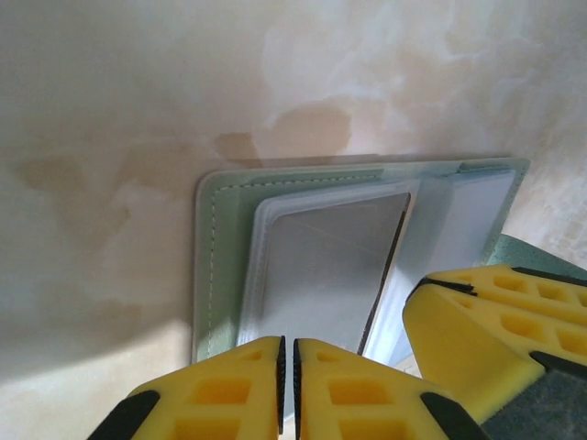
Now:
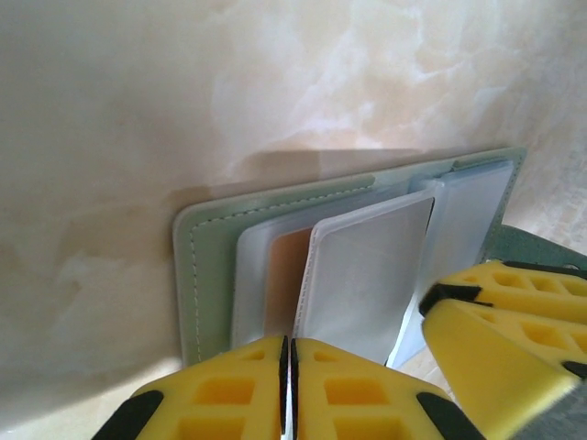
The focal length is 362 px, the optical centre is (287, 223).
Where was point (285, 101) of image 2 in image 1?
[326, 62]
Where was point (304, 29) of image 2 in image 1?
out of view
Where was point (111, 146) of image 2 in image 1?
[173, 81]
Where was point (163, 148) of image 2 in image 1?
[217, 90]
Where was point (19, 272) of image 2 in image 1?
[81, 191]
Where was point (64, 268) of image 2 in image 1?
[119, 193]
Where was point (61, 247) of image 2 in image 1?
[119, 173]
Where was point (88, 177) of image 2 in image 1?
[150, 108]
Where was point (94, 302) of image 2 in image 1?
[140, 232]
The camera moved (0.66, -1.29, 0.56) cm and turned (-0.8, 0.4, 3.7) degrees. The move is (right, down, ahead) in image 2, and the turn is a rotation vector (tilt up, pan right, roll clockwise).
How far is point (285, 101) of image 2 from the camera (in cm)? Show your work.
In image 1: (326, 62)
Lens distortion: small
Without the rotation = (326, 62) rotated by (0.8, -0.4, -3.7) degrees = (313, 54)
Shift in y = 54 - 101 = -47 px
Pixels from centre = 54 - 223 = -169 px
Depth = (focal length * move down - pixels from centre * move ahead) / shift = (362 * (-1.29) - (-169) * 0.56) / (-47) = (-466.98 - (-94.64)) / (-47) = -372.34 / (-47) = 7.9 cm
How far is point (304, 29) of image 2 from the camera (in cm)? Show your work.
In image 1: out of view, so can't triangulate
Estimated depth ≈ 7.4 cm
